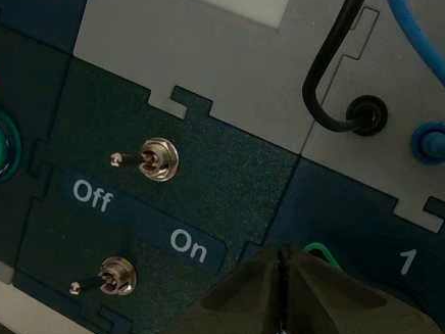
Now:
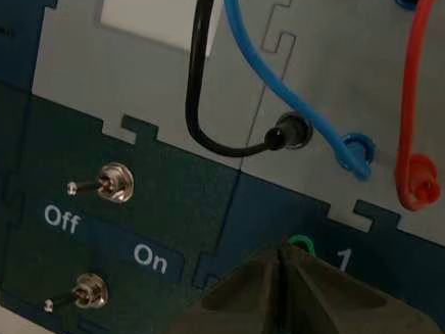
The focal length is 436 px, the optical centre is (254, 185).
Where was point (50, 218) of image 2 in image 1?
[79, 193]
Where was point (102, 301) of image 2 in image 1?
[129, 289]
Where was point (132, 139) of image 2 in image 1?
[181, 113]
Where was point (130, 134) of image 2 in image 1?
[179, 107]
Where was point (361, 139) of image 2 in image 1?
[443, 130]
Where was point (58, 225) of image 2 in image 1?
[88, 201]
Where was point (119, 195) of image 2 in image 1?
[161, 173]
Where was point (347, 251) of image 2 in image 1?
[412, 252]
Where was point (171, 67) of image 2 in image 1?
[234, 37]
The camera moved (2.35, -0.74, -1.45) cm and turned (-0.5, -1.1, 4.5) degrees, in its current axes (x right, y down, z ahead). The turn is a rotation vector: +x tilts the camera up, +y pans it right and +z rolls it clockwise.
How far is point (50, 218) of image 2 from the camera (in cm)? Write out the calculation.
Same point in image 1: (79, 193)
Lens distortion: small
Without the rotation = (79, 193) rotated by (0.5, 1.1, -4.5) degrees = (90, 202)
Parallax in x = 90 − 50 = 40 px
Pixels from centre = 90 − 254 = -164 px
Depth = (focal length × move right − pixels from centre × move ahead) / parallax = (436 × 2.35 − (-164) × (-1.45)) / 40 = (1024.6 − 237.8) / 40 = 786.8 / 40 = 19.7 cm
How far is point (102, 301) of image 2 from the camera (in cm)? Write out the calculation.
Same point in image 1: (129, 289)
Lens distortion: small
Without the rotation = (129, 289) rotated by (0.5, 1.1, -4.5) degrees = (147, 294)
Parallax in x = 147 − 102 = 45 px
Pixels from centre = 147 − 254 = -107 px
Depth = (focal length × move right − pixels from centre × move ahead) / parallax = (436 × 2.35 − (-107) × (-1.45)) / 45 = (1024.6 − 155.15) / 45 = 869.45 / 45 = 19.3 cm
